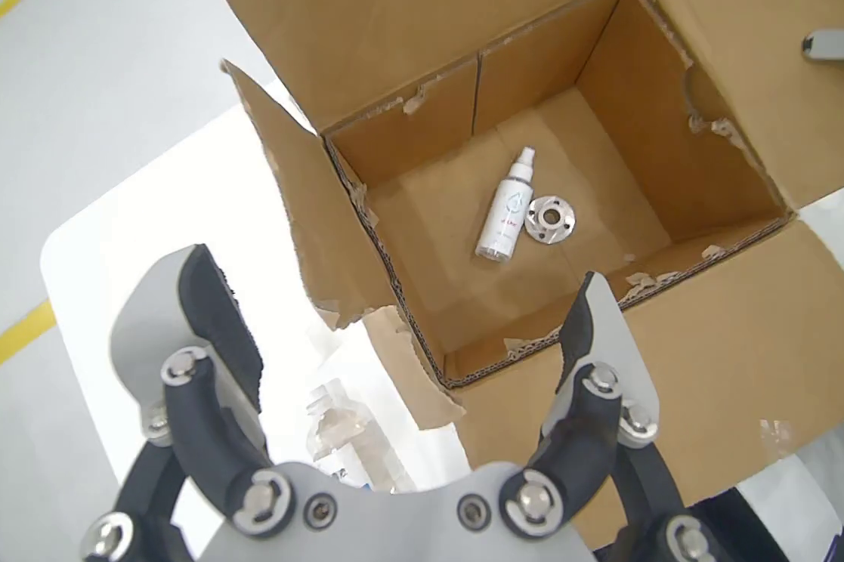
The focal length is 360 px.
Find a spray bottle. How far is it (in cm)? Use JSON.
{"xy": [508, 211], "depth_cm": 40.0}
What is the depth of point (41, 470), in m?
1.119
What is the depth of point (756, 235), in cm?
25.6
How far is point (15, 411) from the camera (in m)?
1.157
